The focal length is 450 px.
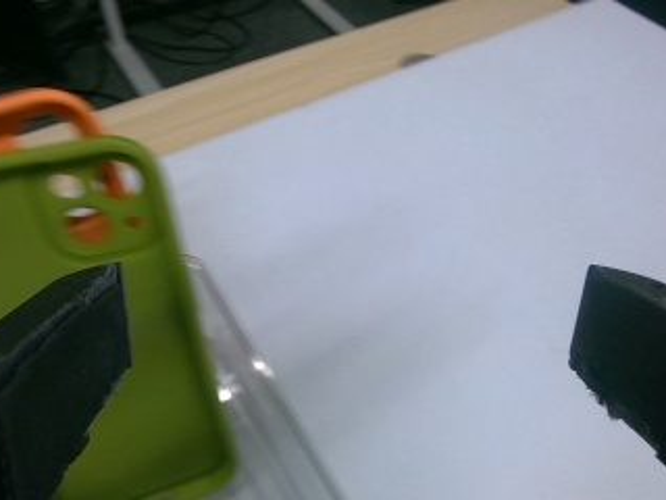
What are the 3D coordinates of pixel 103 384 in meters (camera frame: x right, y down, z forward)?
(-0.039, 0.023, 0.075)

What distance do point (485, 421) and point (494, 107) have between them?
258 millimetres

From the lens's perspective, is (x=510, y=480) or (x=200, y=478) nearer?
(x=200, y=478)

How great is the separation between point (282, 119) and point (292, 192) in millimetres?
75

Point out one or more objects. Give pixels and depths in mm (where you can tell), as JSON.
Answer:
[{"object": "green phone case", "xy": [1, 263], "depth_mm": 134}, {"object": "clear plastic rack", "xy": [279, 438]}]

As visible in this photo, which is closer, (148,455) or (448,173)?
(148,455)

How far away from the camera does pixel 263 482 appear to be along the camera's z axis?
0.207 metres

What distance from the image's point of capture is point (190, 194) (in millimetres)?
297

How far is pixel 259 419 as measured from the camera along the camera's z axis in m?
0.222

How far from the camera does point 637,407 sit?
7.6cm

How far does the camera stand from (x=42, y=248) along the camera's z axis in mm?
137

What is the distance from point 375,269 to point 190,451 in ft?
0.473

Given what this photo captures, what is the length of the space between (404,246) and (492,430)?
4.55 inches

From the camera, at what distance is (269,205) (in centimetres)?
29.9

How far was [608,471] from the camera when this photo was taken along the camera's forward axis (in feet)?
0.745

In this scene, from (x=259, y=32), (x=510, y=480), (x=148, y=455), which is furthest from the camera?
(x=259, y=32)

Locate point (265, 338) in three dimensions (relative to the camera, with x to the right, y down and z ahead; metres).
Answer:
(-0.037, 0.048, 0.246)

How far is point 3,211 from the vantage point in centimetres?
12.9
